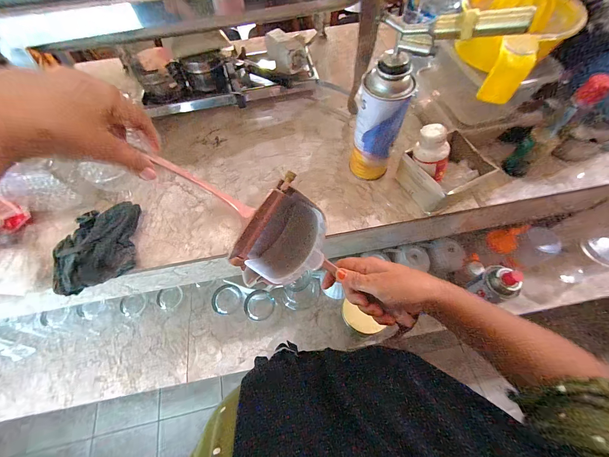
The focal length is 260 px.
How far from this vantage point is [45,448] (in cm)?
105.5

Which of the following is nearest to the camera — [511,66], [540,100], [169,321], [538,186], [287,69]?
[511,66]

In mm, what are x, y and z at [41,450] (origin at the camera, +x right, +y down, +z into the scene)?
(-1061, 894, 1044)

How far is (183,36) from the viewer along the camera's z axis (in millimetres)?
488

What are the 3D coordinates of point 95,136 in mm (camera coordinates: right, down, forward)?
(-161, -70, 199)

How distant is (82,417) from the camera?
117.4cm

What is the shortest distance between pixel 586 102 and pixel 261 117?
49.5cm

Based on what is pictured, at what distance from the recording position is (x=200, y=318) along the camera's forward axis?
0.642 meters

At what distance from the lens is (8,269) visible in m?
0.380

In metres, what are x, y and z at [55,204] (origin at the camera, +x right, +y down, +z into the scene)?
(-0.407, -0.040, 0.423)

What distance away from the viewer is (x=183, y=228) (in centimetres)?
42.5

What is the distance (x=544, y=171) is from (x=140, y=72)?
0.737 meters

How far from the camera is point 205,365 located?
1.945 feet

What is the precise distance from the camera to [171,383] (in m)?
0.579

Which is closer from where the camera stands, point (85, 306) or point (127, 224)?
point (127, 224)

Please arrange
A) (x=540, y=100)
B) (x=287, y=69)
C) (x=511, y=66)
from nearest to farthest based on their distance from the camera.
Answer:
(x=511, y=66) → (x=540, y=100) → (x=287, y=69)

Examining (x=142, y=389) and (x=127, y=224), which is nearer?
(x=127, y=224)

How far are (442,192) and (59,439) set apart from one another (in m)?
1.711

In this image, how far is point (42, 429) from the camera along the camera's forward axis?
1063 millimetres

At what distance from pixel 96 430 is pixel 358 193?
164.0cm

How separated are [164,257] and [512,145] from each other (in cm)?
59.0

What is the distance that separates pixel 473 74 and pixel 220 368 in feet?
2.349

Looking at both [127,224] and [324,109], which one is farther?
[324,109]
